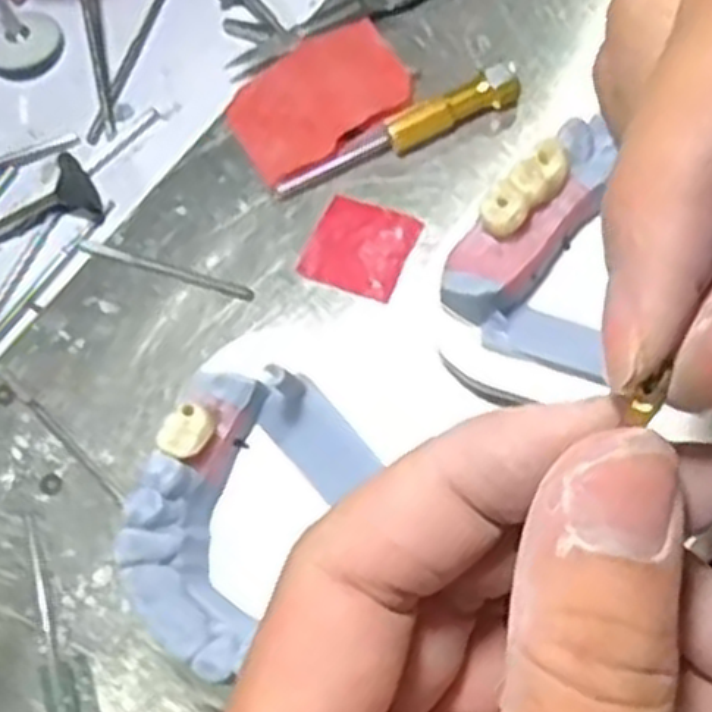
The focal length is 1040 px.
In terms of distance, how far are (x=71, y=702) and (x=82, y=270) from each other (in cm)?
10.0

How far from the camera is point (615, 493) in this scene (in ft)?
0.416

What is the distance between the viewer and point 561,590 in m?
0.125

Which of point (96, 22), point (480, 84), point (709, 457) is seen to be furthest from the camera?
point (96, 22)

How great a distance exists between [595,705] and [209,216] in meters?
0.171

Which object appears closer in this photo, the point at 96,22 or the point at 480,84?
the point at 480,84

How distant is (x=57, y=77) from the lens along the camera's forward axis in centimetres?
27.8

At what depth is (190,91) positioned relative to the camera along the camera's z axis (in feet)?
0.890

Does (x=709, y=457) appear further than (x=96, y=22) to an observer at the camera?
No

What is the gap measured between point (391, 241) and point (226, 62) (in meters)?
0.062

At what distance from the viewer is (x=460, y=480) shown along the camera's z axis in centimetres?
13.7

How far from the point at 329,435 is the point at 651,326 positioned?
109 mm

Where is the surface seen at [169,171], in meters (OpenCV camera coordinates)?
(-0.043, -0.043, 0.266)

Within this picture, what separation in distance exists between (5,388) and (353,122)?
102 millimetres

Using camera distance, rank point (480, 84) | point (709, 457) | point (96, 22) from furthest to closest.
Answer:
point (96, 22), point (480, 84), point (709, 457)

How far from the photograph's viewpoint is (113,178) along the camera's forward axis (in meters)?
0.268

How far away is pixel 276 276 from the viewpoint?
0.252 metres

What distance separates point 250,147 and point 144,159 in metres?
0.026

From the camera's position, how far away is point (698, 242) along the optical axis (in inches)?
4.69

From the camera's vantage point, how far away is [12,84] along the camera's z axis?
27.9 centimetres

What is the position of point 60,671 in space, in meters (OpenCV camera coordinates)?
(-0.063, 0.069, 0.228)

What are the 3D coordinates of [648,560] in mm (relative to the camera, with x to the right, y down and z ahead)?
(37, 26, 127)
